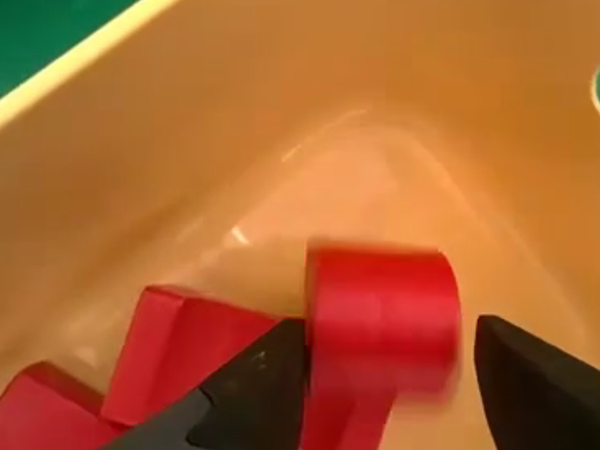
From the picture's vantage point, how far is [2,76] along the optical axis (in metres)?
0.142

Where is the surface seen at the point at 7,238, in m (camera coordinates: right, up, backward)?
(-0.050, -0.002, -0.094)

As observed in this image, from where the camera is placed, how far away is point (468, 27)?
0.358ft

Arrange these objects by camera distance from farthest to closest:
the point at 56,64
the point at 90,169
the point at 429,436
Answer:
the point at 429,436 > the point at 90,169 > the point at 56,64

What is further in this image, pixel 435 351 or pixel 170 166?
pixel 170 166

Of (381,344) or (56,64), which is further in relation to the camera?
(381,344)

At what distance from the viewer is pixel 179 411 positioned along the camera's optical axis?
0.066 metres

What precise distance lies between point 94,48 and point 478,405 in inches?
4.96

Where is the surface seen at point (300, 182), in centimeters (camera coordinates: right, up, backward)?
(0.0, 1.1, -14.5)

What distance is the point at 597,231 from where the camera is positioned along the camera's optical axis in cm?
11.4

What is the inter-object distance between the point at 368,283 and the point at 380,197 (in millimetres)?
51

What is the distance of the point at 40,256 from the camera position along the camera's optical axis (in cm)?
10.8

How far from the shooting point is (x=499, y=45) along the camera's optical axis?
0.107 m

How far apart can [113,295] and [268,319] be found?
0.164 ft

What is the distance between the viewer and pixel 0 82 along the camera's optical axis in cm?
14.2

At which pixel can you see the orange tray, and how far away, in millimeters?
(105, 166), 98 millimeters

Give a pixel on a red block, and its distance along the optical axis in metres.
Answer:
(380,337), 0.096 metres

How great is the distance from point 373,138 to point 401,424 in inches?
3.10

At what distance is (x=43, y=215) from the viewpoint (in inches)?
3.80
